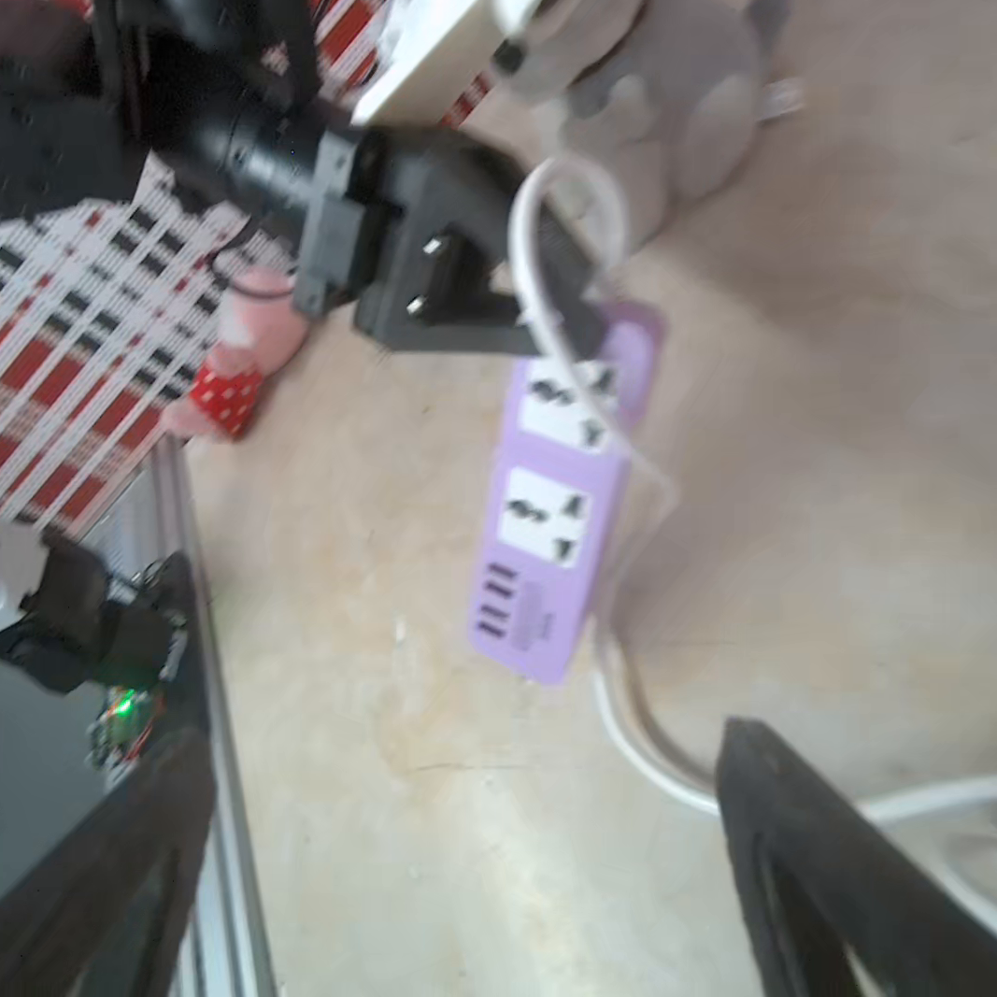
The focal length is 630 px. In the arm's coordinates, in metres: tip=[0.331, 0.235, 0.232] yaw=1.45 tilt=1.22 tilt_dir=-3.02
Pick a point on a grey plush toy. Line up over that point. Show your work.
Grey plush toy: at (671, 90)
Going straight down, the gripper lands at: (781, 904)
Error right in the image ≈ 0.067 m (measured in the arm's xy plane; from this camera angle, the point appears left of the landing spot)
Error up in the image ≈ 0.362 m
Image right, in the arm's axes = (cos(yaw), sin(yaw)) = (cos(1.45), sin(1.45)) = (0.121, 0.993)
Image up, in the arm's axes = (-sin(yaw), cos(yaw)) = (-0.993, 0.121)
Move = error right * image right + error up * image up = 0.067 * (0.121, 0.993) + 0.362 * (-0.993, 0.121) = (-0.351, 0.110) m
New position = tip + move = (0.331, 0.235) + (-0.351, 0.110) = (-0.020, 0.345) m
Distance to move = sqrt((-0.351)^2 + 0.110^2) = 0.368 m
Lined up already (within 0.02 m)? 0.368 >= 0.02, so no
